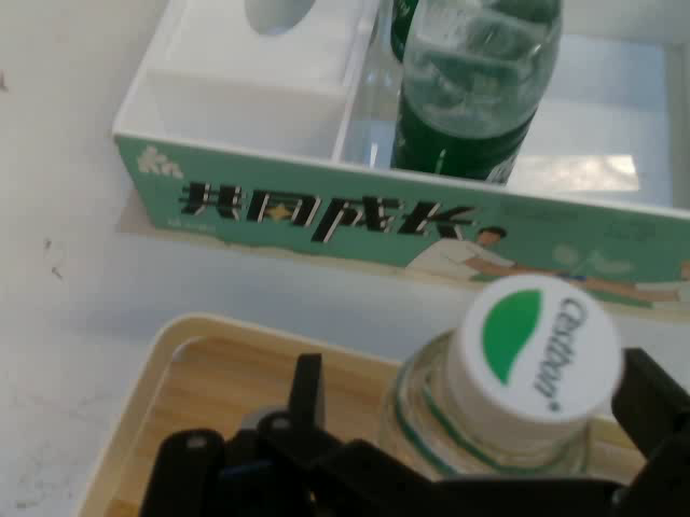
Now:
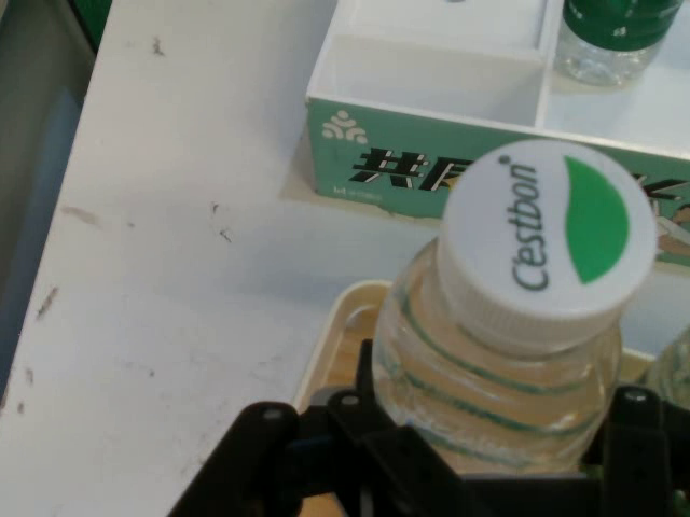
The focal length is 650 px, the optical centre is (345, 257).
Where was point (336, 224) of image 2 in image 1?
[172, 256]
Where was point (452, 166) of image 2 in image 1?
[268, 198]
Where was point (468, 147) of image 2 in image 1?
[277, 179]
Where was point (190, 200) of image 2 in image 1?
[22, 237]
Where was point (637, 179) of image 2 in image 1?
[434, 207]
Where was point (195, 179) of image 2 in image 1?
[29, 215]
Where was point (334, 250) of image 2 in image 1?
[168, 283]
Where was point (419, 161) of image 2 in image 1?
[237, 193]
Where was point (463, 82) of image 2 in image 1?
[278, 115]
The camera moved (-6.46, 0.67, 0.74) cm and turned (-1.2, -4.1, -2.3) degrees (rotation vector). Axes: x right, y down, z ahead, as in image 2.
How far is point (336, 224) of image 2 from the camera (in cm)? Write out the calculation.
Match in image 1: (172, 256)
Lens distortion: small
Without the rotation = (172, 256) rotated by (1.2, 4.1, 2.3) degrees = (221, 237)
Parallax in x = 221 - 336 = -115 px
Pixels from centre = 221 - 345 = -124 px
Depth = (focal length * move right - pixels from centre * move ahead) / parallax = (650 * (-6.46) - (-124) * 0.74) / (-115) = (-4199 - (-91.76)) / (-115) = -4107.24 / (-115) = 35.7 cm
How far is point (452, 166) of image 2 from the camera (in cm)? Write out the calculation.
Match in image 1: (268, 198)
Lens distortion: small
Without the rotation = (268, 198) rotated by (1.2, 4.1, 2.3) degrees = (317, 183)
Parallax in x = 317 - 452 = -135 px
Pixels from centre = 317 - 345 = -28 px
Depth = (focal length * move right - pixels from centre * move ahead) / parallax = (650 * (-6.46) - (-28) * 0.74) / (-135) = (-4199 - (-20.72)) / (-135) = -4178.28 / (-135) = 31.0 cm
